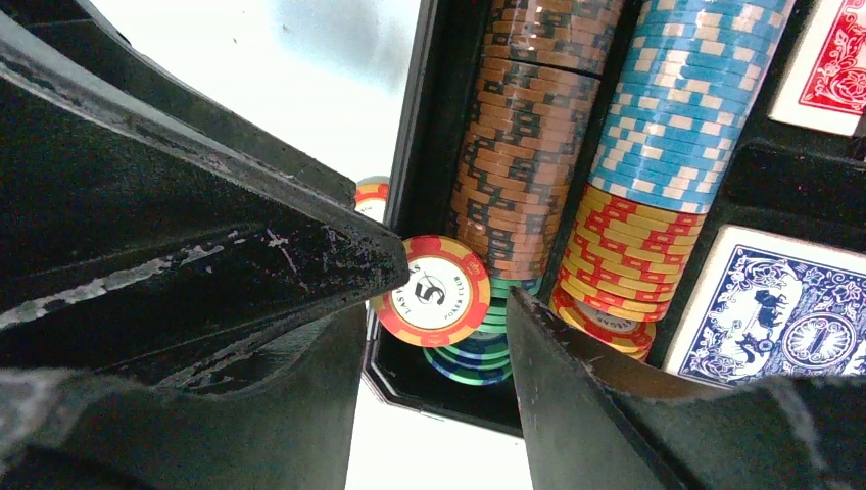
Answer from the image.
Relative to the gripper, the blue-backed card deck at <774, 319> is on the right.
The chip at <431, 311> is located 0.005 m from the end effector's fingertips.
